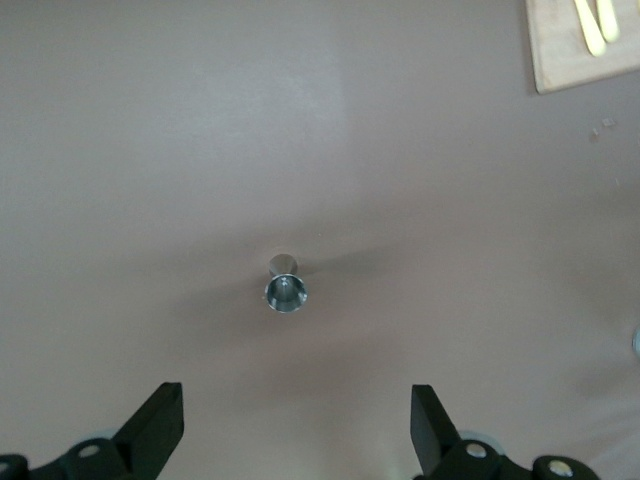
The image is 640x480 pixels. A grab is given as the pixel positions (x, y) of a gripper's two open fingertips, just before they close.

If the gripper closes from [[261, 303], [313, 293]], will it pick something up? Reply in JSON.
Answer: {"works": true}

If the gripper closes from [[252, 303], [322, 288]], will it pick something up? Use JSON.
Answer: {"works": true}

